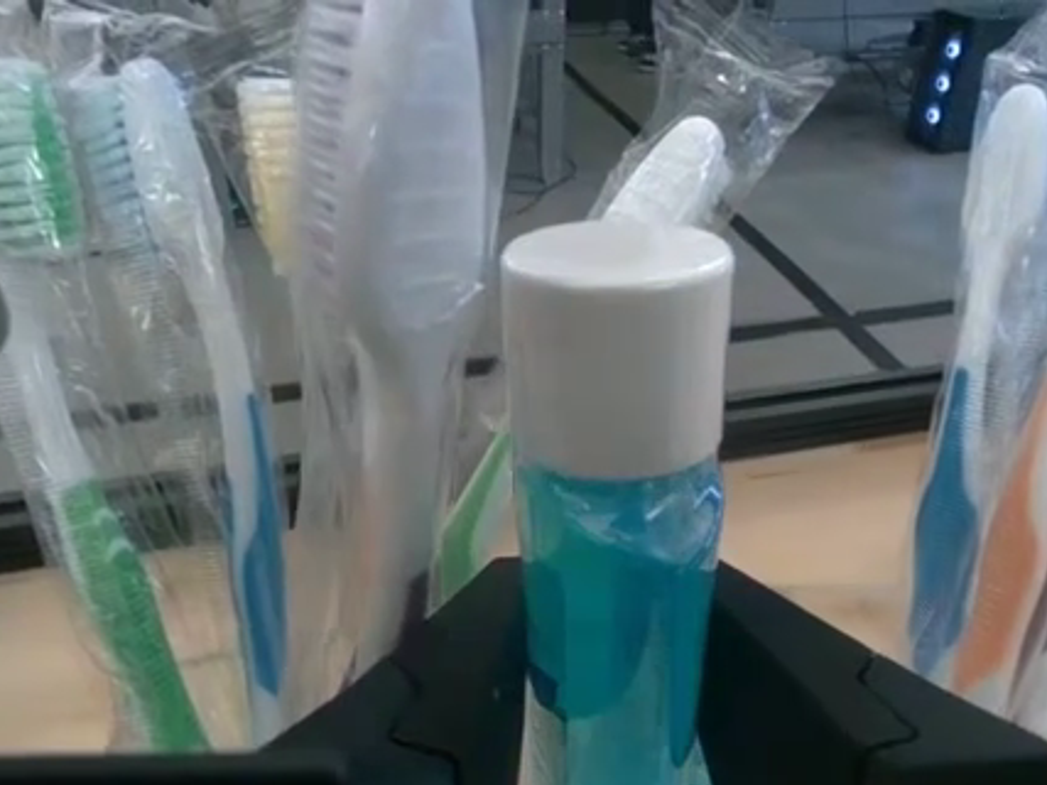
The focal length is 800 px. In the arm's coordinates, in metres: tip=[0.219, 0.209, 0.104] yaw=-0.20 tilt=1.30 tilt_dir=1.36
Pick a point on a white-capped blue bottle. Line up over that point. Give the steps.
White-capped blue bottle: pixel (611, 616)
Where the gripper would land: (610, 587)
Gap right in the image ≈ -0.002 m
Gap up in the image ≈ -0.024 m
Image right, in the arm's axes = (cos(yaw), sin(yaw)) = (cos(-0.20), sin(-0.20)) = (0.980, -0.199)
Image up, in the arm's axes = (-sin(yaw), cos(yaw)) = (0.199, 0.980)
Move = gap right × image right + gap up × image up = -0.002 × (0.980, -0.199) + (-0.024) × (0.199, 0.980) = (-0.007, -0.023) m
New position = tip + move = (0.219, 0.209) + (-0.007, -0.023) = (0.212, 0.186) m
Length of the move = √((-0.007)² + (-0.023)²) = 0.024 m
Lined up before moving (within 0.02 m)? 0.024 ≥ 0.02, so no
